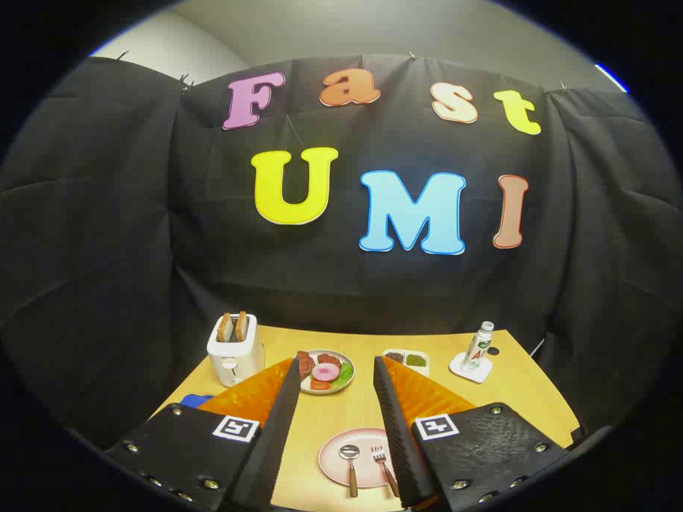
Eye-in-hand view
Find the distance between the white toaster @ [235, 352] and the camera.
It's roughly 19.2 inches from the lens.

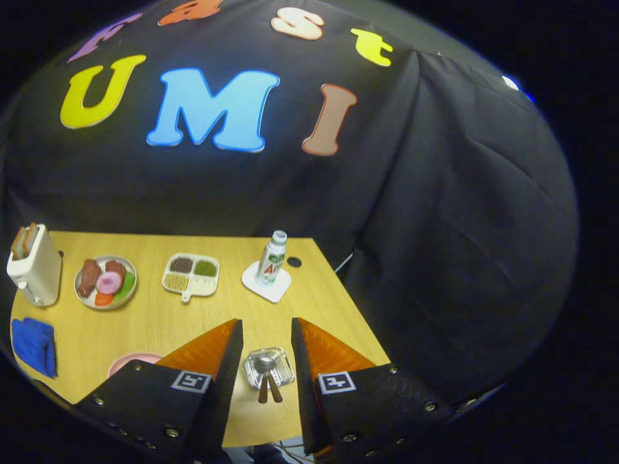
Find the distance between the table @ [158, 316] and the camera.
It's roughly 15.1 inches from the lens.

